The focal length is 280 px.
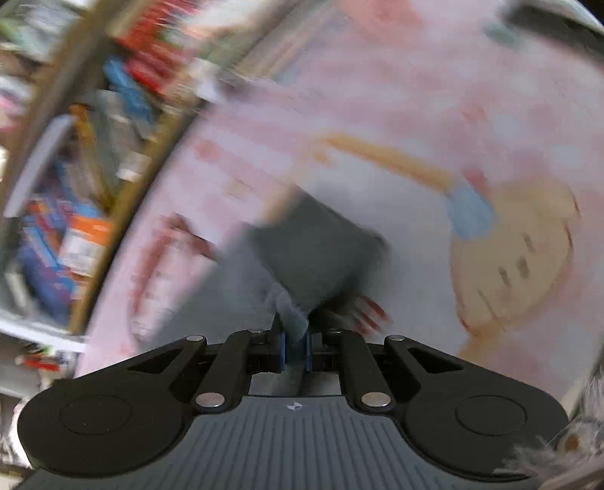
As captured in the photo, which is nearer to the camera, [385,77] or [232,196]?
[385,77]

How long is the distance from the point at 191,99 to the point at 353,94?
305 millimetres

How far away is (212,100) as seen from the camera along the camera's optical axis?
360 mm

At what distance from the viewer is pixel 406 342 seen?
8.4 centimetres

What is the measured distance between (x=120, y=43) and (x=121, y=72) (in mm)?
74

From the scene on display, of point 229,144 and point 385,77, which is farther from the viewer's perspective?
point 229,144

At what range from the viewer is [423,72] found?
20.4 cm

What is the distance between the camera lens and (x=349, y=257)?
0.502 ft

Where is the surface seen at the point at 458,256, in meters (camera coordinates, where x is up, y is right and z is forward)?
(-0.003, 0.098, 0.145)

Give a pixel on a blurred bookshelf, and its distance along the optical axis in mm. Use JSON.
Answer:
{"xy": [76, 188], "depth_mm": 458}

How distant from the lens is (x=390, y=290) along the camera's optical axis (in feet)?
0.543

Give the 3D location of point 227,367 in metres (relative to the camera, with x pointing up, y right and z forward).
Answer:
(-0.031, -0.017, 0.069)

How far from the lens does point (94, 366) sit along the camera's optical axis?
0.446 meters

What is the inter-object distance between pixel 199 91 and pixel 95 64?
1.067 feet

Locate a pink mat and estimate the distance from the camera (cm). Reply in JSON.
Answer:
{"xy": [415, 113], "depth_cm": 19.6}

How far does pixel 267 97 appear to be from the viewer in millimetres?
352

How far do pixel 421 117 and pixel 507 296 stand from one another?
15.1 centimetres

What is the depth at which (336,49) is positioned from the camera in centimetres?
30.0

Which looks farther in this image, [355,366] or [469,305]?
[469,305]
